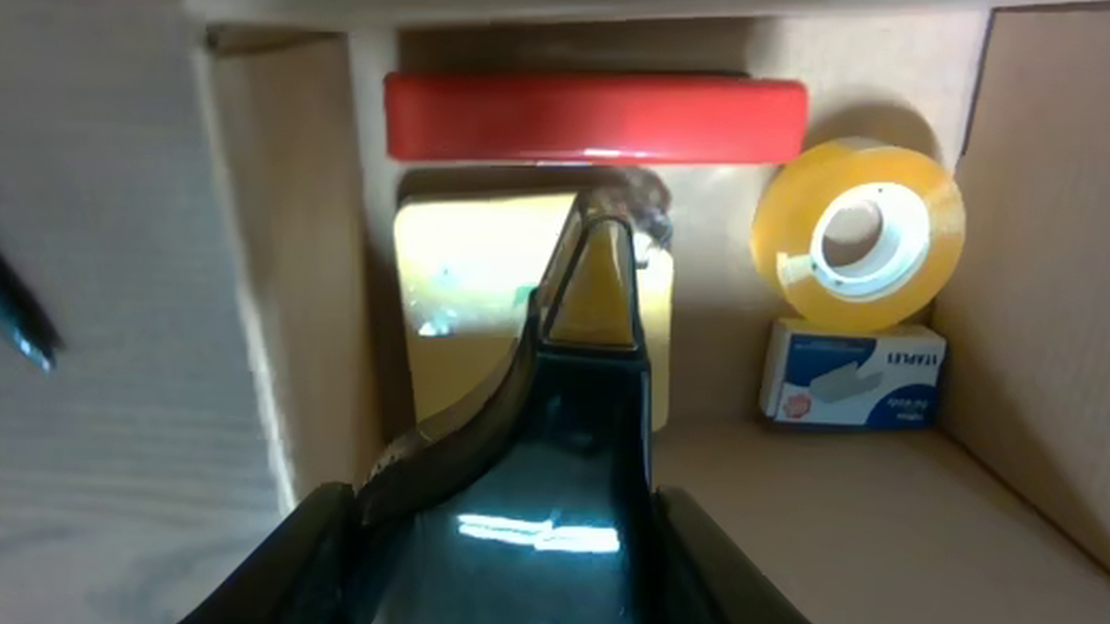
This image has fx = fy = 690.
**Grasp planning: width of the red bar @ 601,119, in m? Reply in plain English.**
A gripper closing on the red bar @ 601,119 needs an opening of about 0.020 metres.

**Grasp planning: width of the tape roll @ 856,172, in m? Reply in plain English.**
A gripper closing on the tape roll @ 856,172 needs an opening of about 0.058 metres.

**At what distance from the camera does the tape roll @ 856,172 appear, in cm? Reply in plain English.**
The tape roll @ 856,172 appears at a camera distance of 19.0 centimetres.

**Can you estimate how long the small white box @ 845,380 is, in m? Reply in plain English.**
Judging from the image, the small white box @ 845,380 is about 0.055 metres long.

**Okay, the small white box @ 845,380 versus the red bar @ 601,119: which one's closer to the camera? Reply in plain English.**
Of the small white box @ 845,380 and the red bar @ 601,119, nearest the camera position is the red bar.

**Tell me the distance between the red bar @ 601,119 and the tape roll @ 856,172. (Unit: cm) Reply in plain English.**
The 3D distance between the red bar @ 601,119 and the tape roll @ 856,172 comes to 7.9 centimetres.

